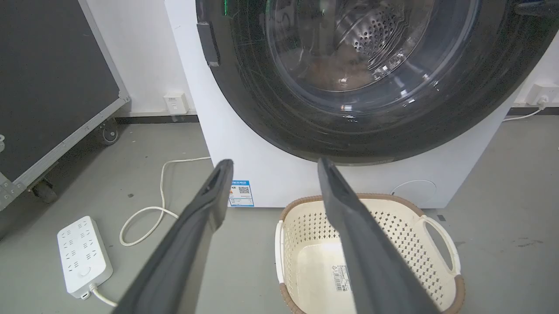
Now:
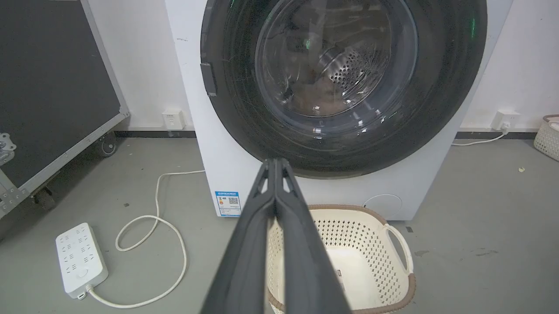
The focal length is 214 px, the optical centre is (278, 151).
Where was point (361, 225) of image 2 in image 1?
[391, 215]
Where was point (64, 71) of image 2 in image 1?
[53, 53]
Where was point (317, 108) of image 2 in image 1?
[341, 80]
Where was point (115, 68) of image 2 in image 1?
[111, 48]
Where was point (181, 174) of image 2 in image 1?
[186, 161]
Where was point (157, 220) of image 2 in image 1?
[163, 212]
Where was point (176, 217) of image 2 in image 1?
[183, 208]
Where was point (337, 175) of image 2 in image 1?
[366, 160]
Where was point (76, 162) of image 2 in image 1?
[78, 151]
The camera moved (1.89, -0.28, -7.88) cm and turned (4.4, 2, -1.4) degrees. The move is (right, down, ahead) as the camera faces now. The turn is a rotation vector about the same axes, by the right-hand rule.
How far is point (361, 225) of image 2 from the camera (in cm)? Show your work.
In image 1: (391, 215)
Lens distortion: small
Without the rotation = (391, 215) rotated by (-4.4, -2, 1.4) degrees = (383, 235)
Disparity in x = 383 - 361 = 22 px
Pixels from centre = 383 - 278 = 105 px
Depth = (focal length * move right - pixels from centre * move ahead) / disparity = (214 * 1.89 - 105 * (-7.88)) / 22 = (404.46 - (-827.4)) / 22 = 1231.86 / 22 = 56.0 cm
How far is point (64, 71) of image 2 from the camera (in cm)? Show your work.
In image 1: (53, 53)
Lens distortion: too large to triangulate
Depth by eye ~ 75.1 cm
